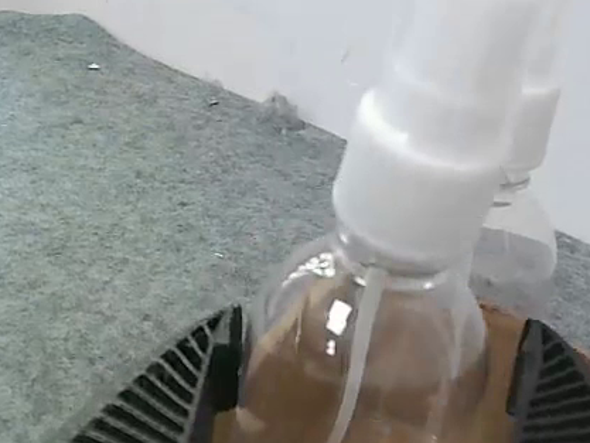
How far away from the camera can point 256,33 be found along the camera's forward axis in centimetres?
38.7

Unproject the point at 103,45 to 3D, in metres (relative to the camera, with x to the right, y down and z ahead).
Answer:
(-0.138, -0.126, 0.457)

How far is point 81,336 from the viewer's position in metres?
0.232

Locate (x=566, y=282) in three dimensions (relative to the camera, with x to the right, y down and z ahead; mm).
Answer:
(121, 27, 288)

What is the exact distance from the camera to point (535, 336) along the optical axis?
0.403ft

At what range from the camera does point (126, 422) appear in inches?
3.79

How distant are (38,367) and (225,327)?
0.417ft

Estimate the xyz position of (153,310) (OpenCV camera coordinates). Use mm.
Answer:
(-54, 34, 245)

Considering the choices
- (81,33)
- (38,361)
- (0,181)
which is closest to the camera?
(38,361)

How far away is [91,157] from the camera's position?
331 mm

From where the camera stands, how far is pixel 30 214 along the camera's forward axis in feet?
0.949

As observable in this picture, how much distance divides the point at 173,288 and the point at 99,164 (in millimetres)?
104

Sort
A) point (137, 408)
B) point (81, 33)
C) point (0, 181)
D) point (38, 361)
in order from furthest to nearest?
point (81, 33)
point (0, 181)
point (38, 361)
point (137, 408)

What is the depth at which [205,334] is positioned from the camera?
4.76 inches

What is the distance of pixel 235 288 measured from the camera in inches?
10.15

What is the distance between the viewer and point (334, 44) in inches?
13.91

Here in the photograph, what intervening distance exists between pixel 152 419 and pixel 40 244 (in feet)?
0.643

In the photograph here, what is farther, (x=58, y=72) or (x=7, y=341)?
(x=58, y=72)

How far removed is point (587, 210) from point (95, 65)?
12.44 inches

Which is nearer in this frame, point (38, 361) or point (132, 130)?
point (38, 361)

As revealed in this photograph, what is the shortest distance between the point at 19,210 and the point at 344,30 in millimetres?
190

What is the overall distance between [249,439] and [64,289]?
15.5 cm

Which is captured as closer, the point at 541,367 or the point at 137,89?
the point at 541,367
